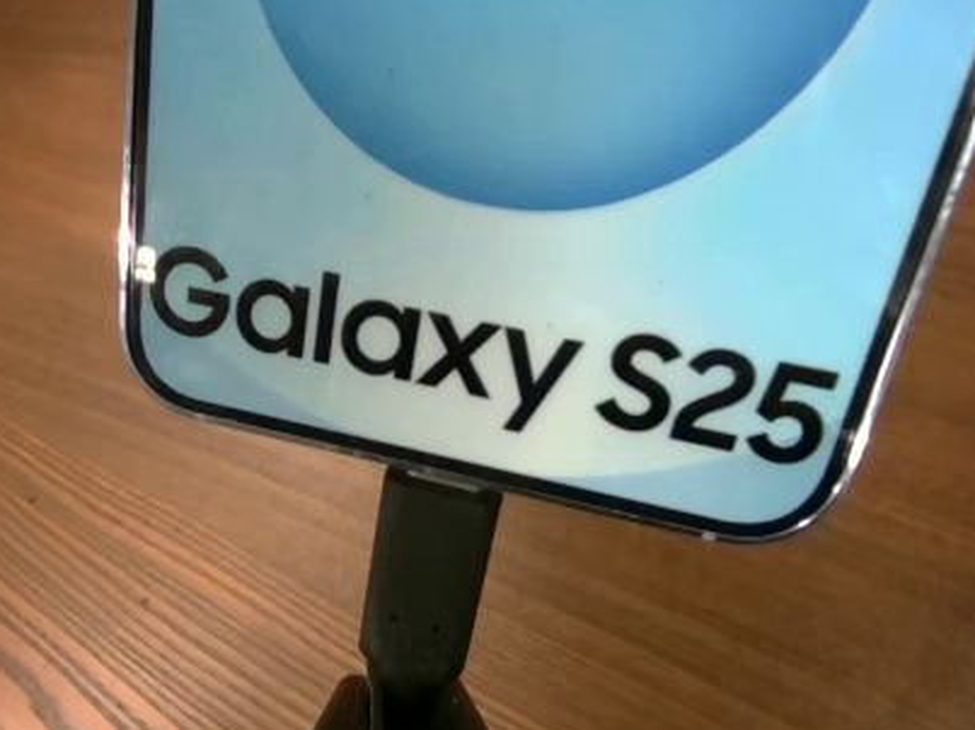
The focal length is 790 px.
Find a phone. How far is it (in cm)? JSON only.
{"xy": [533, 233], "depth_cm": 6.6}
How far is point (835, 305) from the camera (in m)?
0.062
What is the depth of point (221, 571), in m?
0.401
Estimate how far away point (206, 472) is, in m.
0.419
